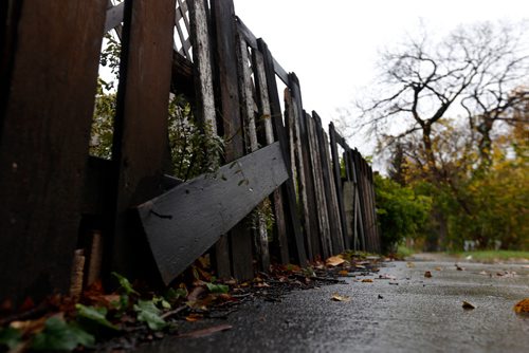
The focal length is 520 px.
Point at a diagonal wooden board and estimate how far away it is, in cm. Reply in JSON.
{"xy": [207, 208], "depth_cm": 204.7}
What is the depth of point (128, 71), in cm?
180.1
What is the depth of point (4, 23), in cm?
149.1
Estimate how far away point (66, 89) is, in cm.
157.7
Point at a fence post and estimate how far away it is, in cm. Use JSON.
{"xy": [283, 141], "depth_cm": 308.1}
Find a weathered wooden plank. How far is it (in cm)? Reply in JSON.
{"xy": [252, 145], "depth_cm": 259.7}
